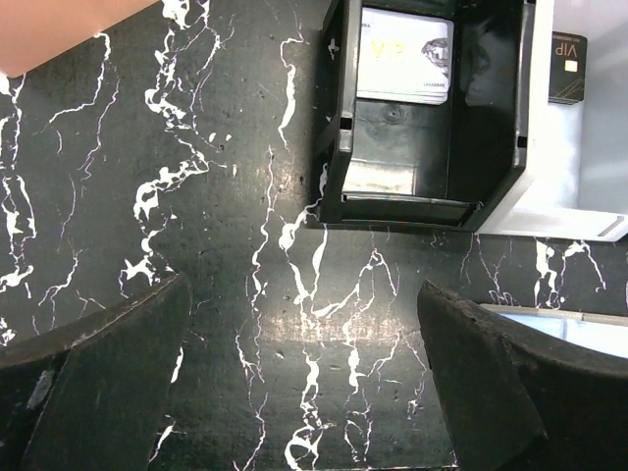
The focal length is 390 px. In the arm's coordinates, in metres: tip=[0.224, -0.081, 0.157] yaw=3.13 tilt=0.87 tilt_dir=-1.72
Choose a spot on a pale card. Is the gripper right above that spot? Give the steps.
Pale card: pixel (404, 54)
Going straight down, the gripper lands at: (274, 261)
Gap right in the image ≈ 0.097 m
Gap up in the image ≈ 0.157 m
Image right, in the arm's axes = (cos(yaw), sin(yaw)) = (cos(3.13), sin(3.13)) = (-1.000, 0.012)
Image up, in the arm's axes = (-sin(yaw), cos(yaw)) = (-0.012, -1.000)
Move = gap right × image right + gap up × image up = 0.097 × (-1.000, 0.012) + 0.157 × (-0.012, -1.000) = (-0.099, -0.156) m
New position = tip + move = (0.224, -0.081) + (-0.099, -0.156) = (0.125, -0.237) m
Length of the move = √((-0.099)² + (-0.156)²) = 0.185 m
Lined up (within 0.02 m)? 0.185 ≥ 0.02, so no
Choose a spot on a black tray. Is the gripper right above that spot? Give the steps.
Black tray: pixel (339, 147)
Going straight down, the gripper lands at: (274, 261)
Gap right in the image ≈ 0.030 m
Gap up in the image ≈ 0.069 m
Image right, in the arm's axes = (cos(yaw), sin(yaw)) = (cos(3.13), sin(3.13)) = (-1.000, 0.012)
Image up, in the arm's axes = (-sin(yaw), cos(yaw)) = (-0.012, -1.000)
Move = gap right × image right + gap up × image up = 0.030 × (-1.000, 0.012) + 0.069 × (-0.012, -1.000) = (-0.031, -0.069) m
New position = tip + move = (0.224, -0.081) + (-0.031, -0.069) = (0.193, -0.150) m
Length of the move = √((-0.031)² + (-0.069)²) = 0.076 m
Lined up (within 0.02 m)? 0.076 ≥ 0.02, so no
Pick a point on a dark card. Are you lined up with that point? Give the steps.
Dark card: pixel (568, 69)
Going straight down, the gripper lands at: (274, 261)
Gap right in the image ≈ 0.240 m
Gap up in the image ≈ 0.158 m
Image right, in the arm's axes = (cos(yaw), sin(yaw)) = (cos(3.13), sin(3.13)) = (-1.000, 0.012)
Image up, in the arm's axes = (-sin(yaw), cos(yaw)) = (-0.012, -1.000)
Move = gap right × image right + gap up × image up = 0.240 × (-1.000, 0.012) + 0.158 × (-0.012, -1.000) = (-0.242, -0.155) m
New position = tip + move = (0.224, -0.081) + (-0.242, -0.155) = (-0.018, -0.236) m
Length of the move = √((-0.242)² + (-0.155)²) = 0.287 m
Lined up (within 0.02 m)? 0.287 ≥ 0.02, so no
